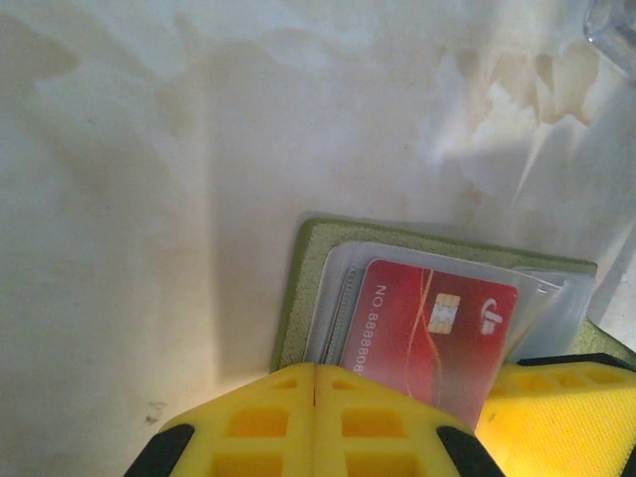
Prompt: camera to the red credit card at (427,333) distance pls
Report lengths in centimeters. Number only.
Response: 10.4

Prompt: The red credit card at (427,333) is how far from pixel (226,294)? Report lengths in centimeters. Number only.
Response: 5.6

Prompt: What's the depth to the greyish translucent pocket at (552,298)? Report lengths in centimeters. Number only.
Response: 14.7

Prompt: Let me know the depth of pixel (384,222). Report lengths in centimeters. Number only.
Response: 10.0

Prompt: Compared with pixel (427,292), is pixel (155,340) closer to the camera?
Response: Yes.

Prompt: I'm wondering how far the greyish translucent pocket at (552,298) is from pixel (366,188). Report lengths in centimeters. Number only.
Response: 10.1

